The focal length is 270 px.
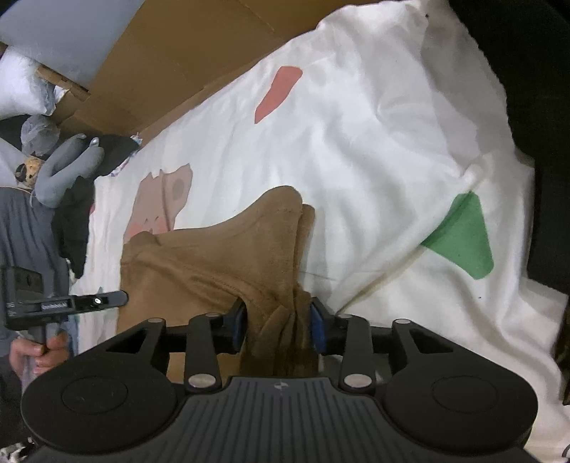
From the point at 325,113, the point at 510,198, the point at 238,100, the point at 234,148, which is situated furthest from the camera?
the point at 238,100

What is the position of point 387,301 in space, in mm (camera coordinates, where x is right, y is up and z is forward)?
(50, -29, 122)

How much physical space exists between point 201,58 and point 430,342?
50.5 cm

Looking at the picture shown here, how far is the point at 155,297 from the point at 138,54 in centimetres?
48.0

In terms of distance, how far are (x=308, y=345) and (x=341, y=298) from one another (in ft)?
0.101

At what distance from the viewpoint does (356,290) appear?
0.134 metres

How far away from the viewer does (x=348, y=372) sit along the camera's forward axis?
62 mm

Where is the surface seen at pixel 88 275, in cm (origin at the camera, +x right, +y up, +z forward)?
(-44.4, -7.5, 48.0)

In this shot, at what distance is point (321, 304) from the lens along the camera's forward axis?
120mm

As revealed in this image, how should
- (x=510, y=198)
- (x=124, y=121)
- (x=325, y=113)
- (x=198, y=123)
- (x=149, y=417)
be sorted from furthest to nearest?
(x=124, y=121)
(x=198, y=123)
(x=325, y=113)
(x=510, y=198)
(x=149, y=417)

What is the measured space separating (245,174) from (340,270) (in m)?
0.131

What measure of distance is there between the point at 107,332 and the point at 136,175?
292 millimetres

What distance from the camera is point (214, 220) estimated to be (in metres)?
0.238

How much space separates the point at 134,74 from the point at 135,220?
34.7 cm

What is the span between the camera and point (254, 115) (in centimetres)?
25.4

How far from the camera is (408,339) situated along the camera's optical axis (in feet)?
0.248

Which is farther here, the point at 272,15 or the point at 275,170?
the point at 272,15

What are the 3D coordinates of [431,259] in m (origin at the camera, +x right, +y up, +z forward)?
(0.069, -0.008, 0.112)

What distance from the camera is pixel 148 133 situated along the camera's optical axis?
587 millimetres

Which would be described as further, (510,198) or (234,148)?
(234,148)

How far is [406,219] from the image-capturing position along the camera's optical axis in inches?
4.86

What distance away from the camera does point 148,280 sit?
8.18 inches
